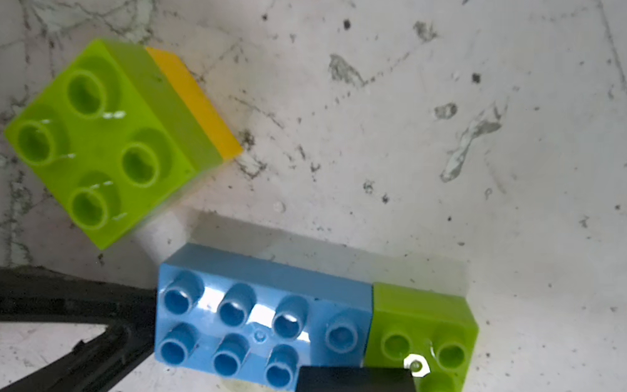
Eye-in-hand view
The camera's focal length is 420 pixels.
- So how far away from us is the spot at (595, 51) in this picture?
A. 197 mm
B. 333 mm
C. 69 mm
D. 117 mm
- D
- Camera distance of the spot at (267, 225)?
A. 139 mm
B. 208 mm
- A
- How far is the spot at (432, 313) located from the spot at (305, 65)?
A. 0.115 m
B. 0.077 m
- B
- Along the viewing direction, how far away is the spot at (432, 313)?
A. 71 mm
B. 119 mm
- B
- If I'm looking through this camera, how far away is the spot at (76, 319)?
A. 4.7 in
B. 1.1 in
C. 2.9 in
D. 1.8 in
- A
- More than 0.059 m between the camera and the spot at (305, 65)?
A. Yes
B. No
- A
